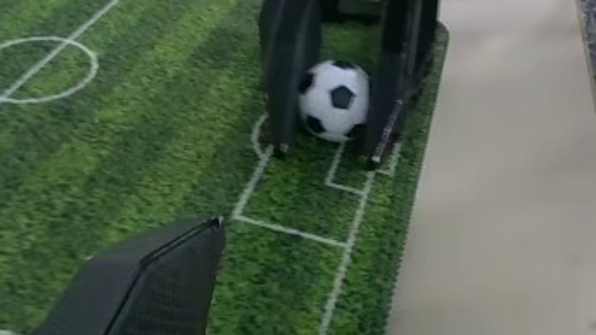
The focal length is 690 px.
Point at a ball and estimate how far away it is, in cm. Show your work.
Location: (336, 87)
Endpoints: (334, 61), (334, 140)
Apparent size = 140 - 61 = 79 px
Actual size ≈ 2.2 cm
Depth = focal length × actual size / apparent size = 690 × 2.2 / 79 = 19.2 cm
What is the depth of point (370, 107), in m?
0.191
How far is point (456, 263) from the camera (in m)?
0.179
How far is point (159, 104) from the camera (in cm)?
19.7
